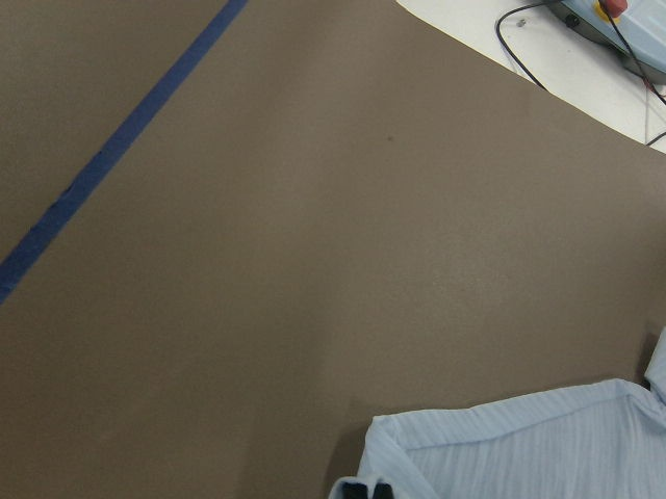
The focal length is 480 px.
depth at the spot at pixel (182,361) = 20.1 cm
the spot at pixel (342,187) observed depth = 26.3 cm
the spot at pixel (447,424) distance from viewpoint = 22.4 cm
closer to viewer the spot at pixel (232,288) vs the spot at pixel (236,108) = The spot at pixel (232,288)
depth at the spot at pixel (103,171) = 22.5 cm
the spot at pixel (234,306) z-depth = 21.7 cm
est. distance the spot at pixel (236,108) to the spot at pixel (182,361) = 13.8 cm
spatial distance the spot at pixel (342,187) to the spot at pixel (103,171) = 11.8 cm
